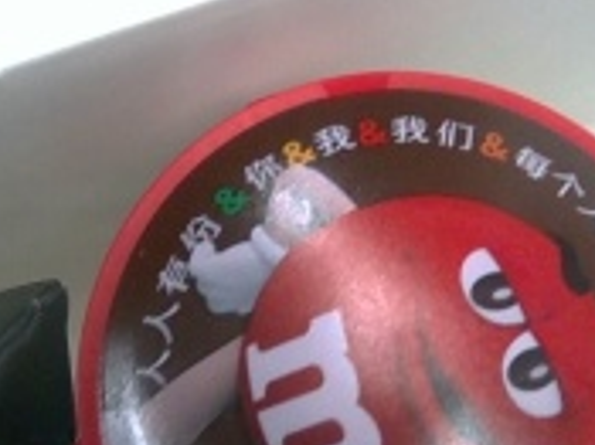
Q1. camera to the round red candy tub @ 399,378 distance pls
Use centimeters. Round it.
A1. Close to 7 centimeters.

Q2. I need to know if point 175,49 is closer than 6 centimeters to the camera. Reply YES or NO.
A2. NO.

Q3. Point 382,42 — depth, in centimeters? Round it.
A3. That's 10 centimeters.

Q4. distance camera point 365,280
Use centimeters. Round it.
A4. The camera is 7 centimeters from point 365,280.

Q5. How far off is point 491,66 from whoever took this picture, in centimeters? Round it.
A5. Roughly 12 centimeters from the viewpoint.

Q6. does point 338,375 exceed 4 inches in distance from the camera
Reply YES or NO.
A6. NO.

